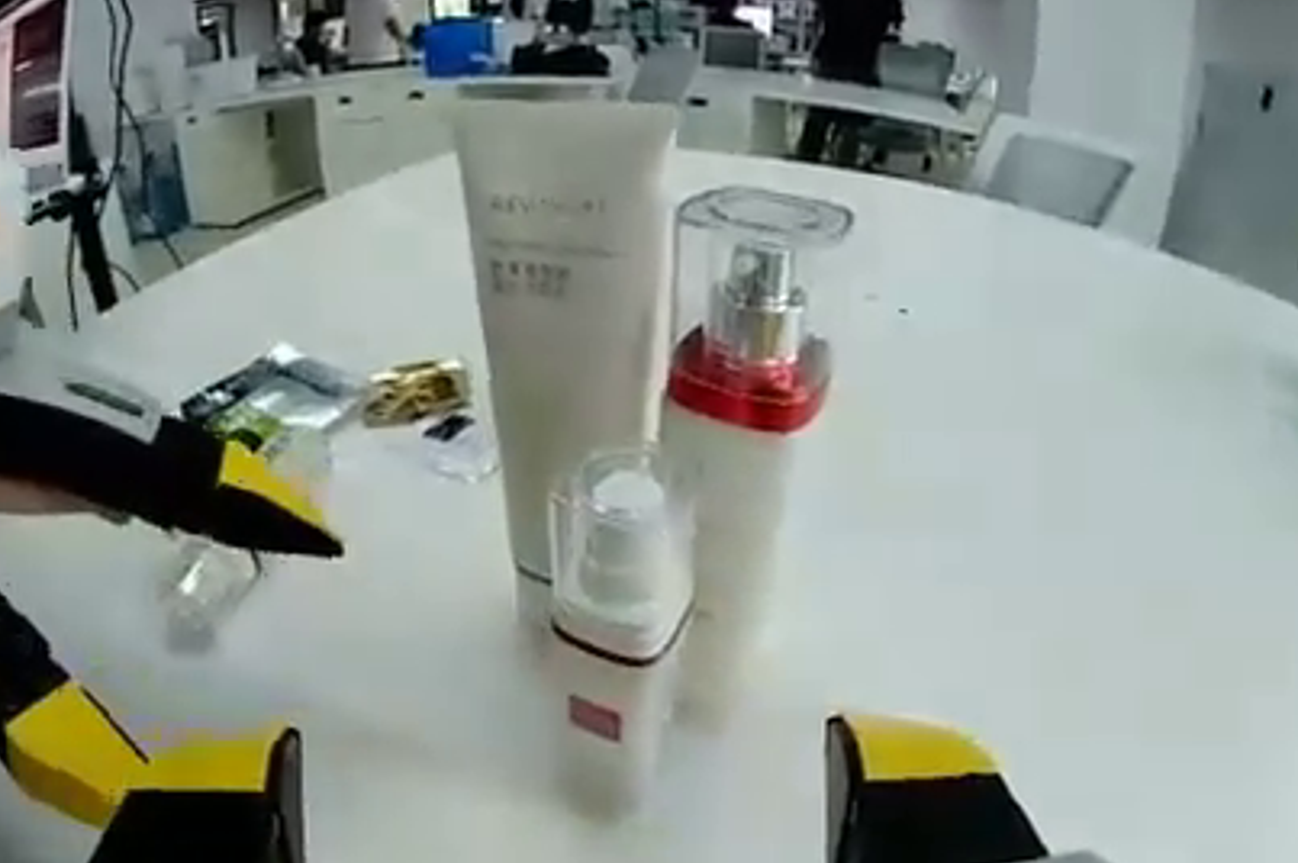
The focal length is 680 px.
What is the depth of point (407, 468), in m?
0.35
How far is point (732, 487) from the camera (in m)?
0.17
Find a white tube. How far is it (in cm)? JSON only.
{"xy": [562, 175], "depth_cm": 16.3}
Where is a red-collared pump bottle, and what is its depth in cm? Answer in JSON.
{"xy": [755, 252], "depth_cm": 14.7}
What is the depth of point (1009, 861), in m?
0.06
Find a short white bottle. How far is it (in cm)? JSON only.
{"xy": [620, 510], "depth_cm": 13.7}
